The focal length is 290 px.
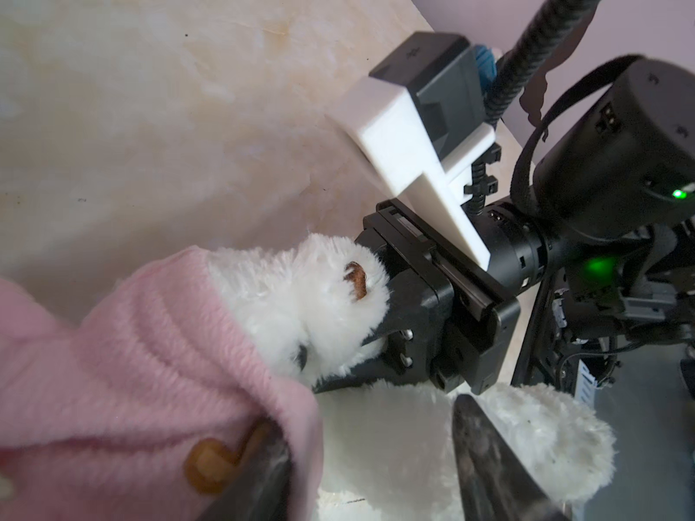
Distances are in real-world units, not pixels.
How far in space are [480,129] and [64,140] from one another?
0.822ft

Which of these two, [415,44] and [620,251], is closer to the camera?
[415,44]

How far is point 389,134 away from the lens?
86 millimetres

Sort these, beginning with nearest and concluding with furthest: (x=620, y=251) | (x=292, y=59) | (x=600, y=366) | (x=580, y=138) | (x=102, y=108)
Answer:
1. (x=580, y=138)
2. (x=620, y=251)
3. (x=102, y=108)
4. (x=292, y=59)
5. (x=600, y=366)

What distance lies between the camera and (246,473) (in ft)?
0.222

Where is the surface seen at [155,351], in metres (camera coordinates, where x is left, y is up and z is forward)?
(0.055, -0.025, 0.093)

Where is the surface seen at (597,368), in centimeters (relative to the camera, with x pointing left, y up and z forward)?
(-35.0, -14.2, 37.5)

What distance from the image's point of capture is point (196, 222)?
0.726ft

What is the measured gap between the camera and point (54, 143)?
201 mm

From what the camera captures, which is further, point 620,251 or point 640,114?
point 620,251

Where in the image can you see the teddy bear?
(409, 451)

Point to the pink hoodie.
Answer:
(93, 361)

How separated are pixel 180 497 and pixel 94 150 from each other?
213mm

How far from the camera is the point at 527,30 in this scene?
7.9cm

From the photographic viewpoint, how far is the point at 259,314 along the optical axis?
9.9cm

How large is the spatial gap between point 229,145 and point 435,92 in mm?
212

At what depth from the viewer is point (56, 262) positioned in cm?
18.3

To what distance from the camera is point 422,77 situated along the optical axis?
8.2 centimetres

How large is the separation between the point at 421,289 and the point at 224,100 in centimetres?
24.4
